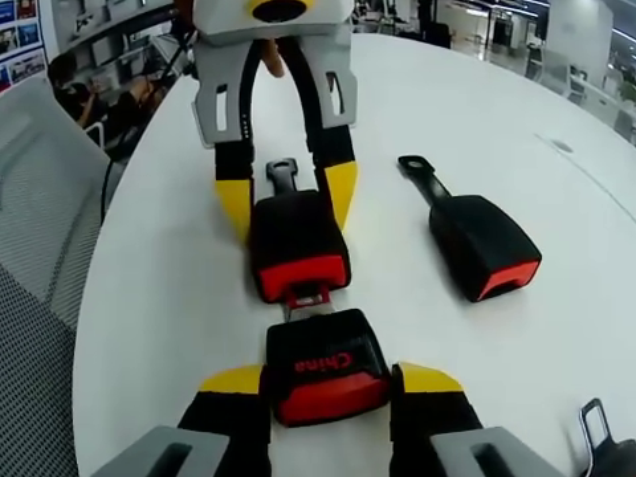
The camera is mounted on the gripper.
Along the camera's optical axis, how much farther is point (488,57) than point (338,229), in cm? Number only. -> 347.7
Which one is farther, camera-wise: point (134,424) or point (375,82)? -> point (375,82)
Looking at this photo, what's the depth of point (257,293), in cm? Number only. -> 16.1
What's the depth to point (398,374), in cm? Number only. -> 9.8
